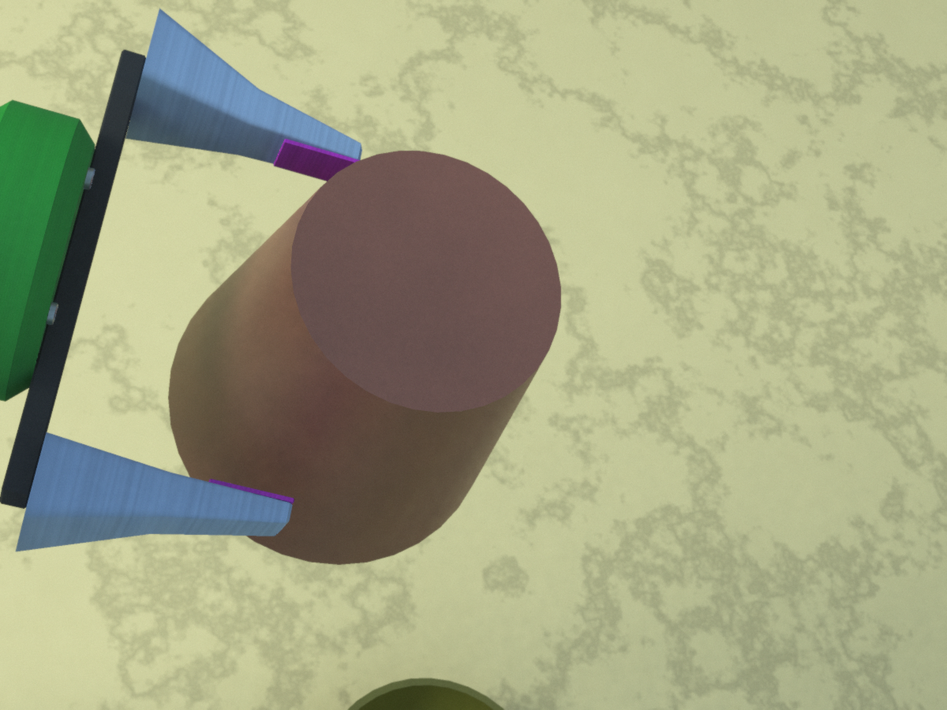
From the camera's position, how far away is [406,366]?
32.8 centimetres

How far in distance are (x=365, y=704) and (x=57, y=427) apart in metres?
0.18

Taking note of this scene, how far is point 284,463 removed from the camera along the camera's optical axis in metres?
0.36

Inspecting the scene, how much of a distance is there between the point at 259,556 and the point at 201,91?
13.39 inches

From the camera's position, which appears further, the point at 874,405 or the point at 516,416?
the point at 874,405

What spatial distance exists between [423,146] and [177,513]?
0.50m

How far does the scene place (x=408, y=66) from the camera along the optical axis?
0.84m

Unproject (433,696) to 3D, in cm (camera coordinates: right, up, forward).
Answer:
(-1.6, -13.9, 63.5)

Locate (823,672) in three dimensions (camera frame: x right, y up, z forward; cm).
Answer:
(16.2, -14.7, 72.6)

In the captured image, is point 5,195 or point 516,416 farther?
point 516,416

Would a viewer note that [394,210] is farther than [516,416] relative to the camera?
No

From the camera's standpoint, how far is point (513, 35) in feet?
2.87

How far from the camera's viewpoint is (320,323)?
32.5 cm

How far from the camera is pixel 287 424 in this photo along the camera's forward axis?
1.145 ft

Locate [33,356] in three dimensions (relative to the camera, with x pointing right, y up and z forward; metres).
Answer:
(-0.095, 0.000, 0.338)

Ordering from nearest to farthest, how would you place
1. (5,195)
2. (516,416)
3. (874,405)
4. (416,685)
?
(5,195) < (416,685) < (516,416) < (874,405)

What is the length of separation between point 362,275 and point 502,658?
383 mm

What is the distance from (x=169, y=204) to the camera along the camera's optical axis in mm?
751

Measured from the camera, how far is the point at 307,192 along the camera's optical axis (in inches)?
30.65

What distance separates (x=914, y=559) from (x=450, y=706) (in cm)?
26.8

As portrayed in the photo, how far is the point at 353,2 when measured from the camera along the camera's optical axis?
85.1cm

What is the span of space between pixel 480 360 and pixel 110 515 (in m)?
0.09

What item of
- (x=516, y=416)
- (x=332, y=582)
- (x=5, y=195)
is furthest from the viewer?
(x=516, y=416)
